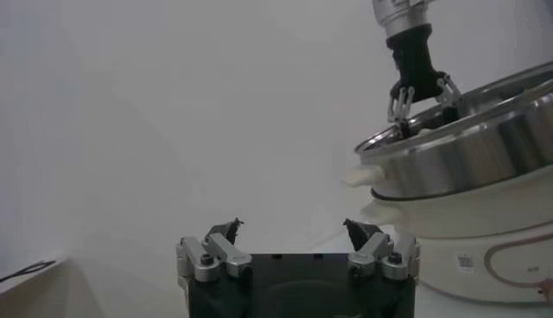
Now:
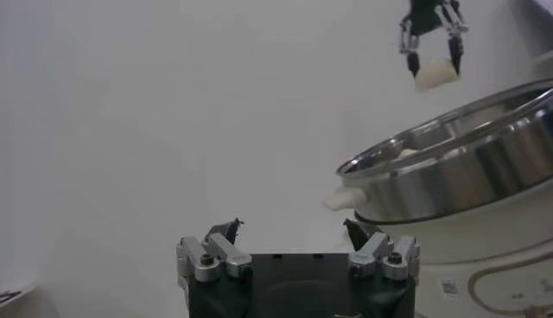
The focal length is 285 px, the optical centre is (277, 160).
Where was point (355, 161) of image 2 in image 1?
[373, 140]
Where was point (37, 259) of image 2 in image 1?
[68, 233]
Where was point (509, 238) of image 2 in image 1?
[527, 213]
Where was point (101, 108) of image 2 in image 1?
[122, 90]
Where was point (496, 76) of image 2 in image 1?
[520, 55]
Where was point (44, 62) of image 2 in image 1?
[67, 45]
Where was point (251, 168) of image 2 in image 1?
[267, 149]
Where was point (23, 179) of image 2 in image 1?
[52, 158]
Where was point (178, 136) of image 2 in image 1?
[196, 117]
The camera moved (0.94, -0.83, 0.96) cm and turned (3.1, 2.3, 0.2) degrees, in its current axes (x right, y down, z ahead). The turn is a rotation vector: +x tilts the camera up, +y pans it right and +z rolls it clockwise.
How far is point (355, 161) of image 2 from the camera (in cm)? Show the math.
Match in image 1: (373, 140)
Lens distortion: small
With the camera's turn undone = (373, 140) rotated by (-3.1, -2.3, -0.2) degrees = (360, 155)
Shift in y = 155 - 161 = -6 px, too small to triangulate
Depth ≈ 45.4 cm
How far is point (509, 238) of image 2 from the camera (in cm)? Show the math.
Match in image 1: (527, 213)
Lens distortion: small
With the camera's turn undone = (527, 213) rotated by (-3.1, -2.3, -0.2) degrees = (510, 226)
Shift in y = 226 - 238 = -12 px
Pixels from centre = 226 - 160 = 66 px
Depth = (focal length · move down - pixels from centre · move ahead) / shift = (285 · (-0.83) - 66 · 0.96) / (-12) = (-236.55 - 63.36) / (-12) = -299.91 / (-12) = 25.0 cm
